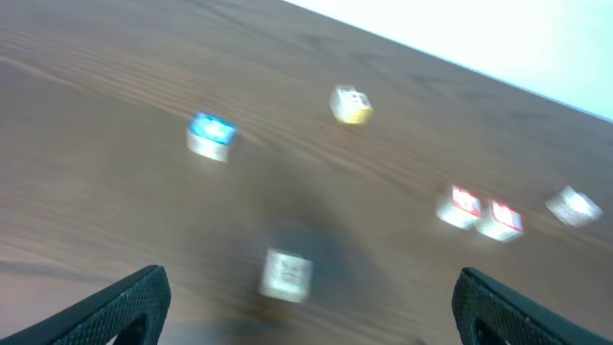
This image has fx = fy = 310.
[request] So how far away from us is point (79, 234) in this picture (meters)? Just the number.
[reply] 0.263
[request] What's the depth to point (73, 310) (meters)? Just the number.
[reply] 0.065
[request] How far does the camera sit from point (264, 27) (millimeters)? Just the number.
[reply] 510
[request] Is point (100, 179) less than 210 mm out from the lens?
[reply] no
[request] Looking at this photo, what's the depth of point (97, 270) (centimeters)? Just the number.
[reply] 25.2
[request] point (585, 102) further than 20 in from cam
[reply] yes
